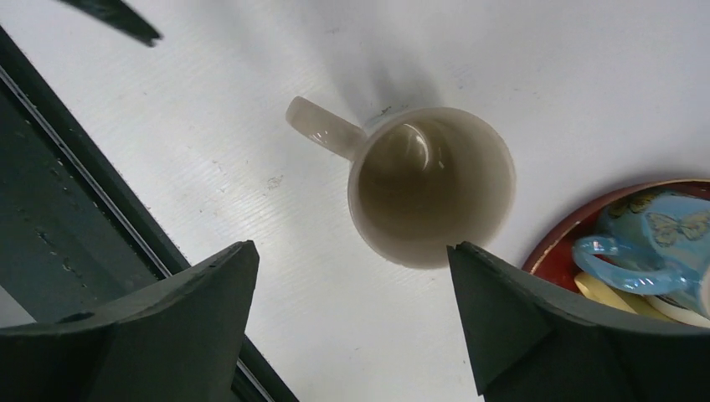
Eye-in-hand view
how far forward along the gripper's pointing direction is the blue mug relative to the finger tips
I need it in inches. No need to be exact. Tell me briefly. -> About 3 in along the axis.
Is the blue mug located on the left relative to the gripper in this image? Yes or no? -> No.
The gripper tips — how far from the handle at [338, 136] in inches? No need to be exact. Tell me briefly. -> My estimate: 3 in.
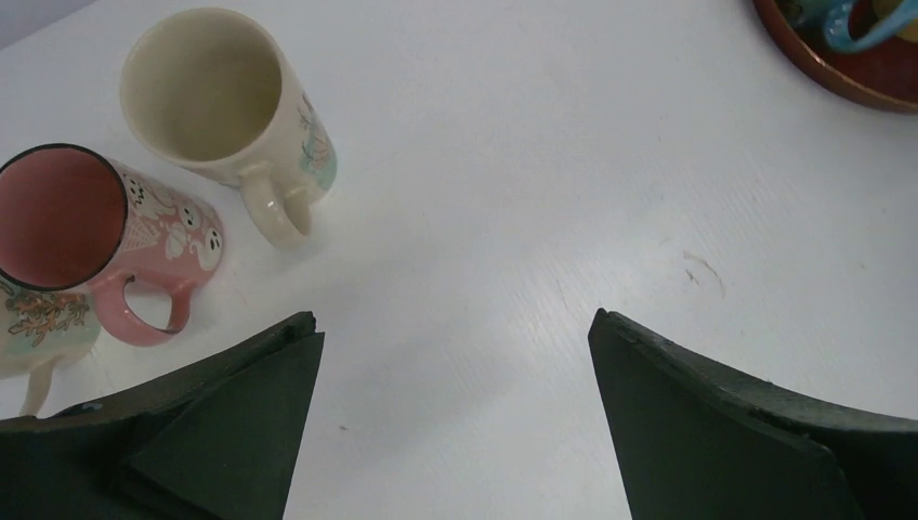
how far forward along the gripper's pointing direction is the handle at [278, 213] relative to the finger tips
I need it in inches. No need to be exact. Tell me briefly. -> About 4 in along the axis.
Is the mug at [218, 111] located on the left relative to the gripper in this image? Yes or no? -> Yes.
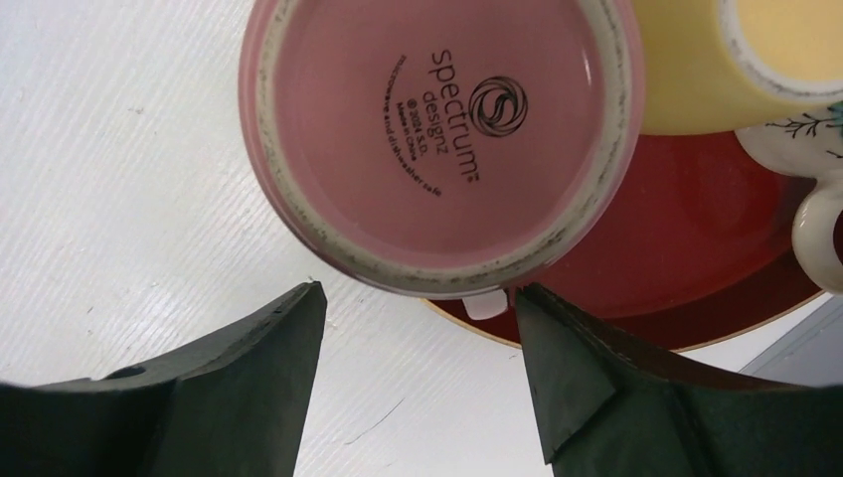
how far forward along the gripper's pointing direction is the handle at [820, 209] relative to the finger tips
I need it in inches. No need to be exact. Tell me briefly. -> About 2 in along the axis.
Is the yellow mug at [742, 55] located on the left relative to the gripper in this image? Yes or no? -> No.
